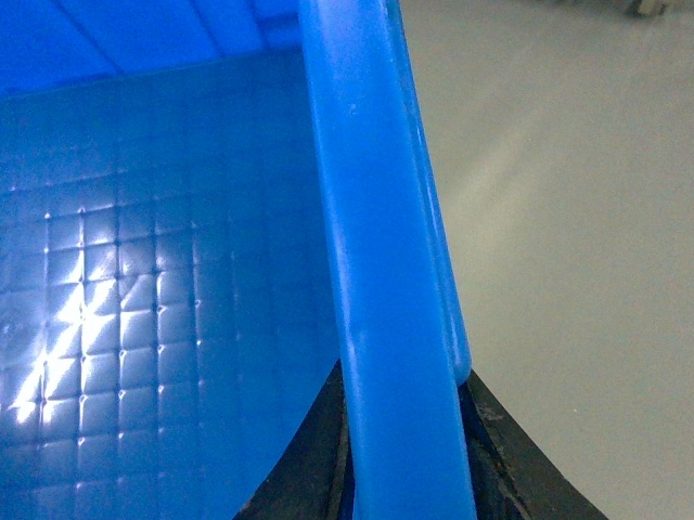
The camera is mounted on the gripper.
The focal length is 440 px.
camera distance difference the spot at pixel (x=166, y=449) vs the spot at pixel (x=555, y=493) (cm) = 14.9
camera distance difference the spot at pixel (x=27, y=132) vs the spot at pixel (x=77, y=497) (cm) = 5.2
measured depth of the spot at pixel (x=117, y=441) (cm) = 21.7
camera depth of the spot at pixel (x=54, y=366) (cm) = 23.0
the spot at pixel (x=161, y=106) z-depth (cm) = 25.7
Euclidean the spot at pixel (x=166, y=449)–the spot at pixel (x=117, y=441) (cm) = 2.8
